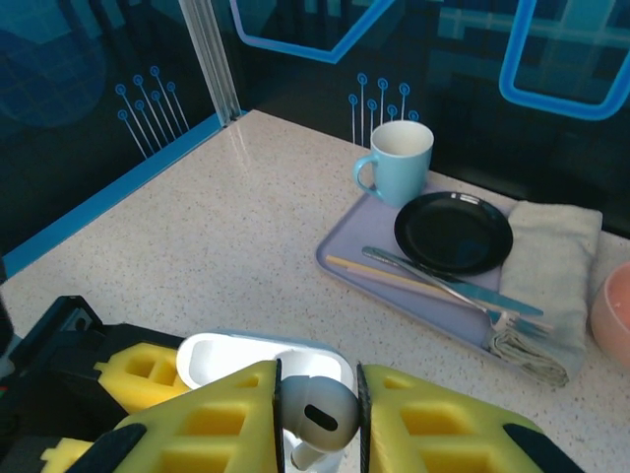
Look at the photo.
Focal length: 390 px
Report the depth value at the fork. (in m) Leave out the unit.
0.41
Report the depth value at the black plate. (in m) Leave out the unit.
0.52
Report the depth value at the grey napkin. (in m) Leave out the unit.
0.45
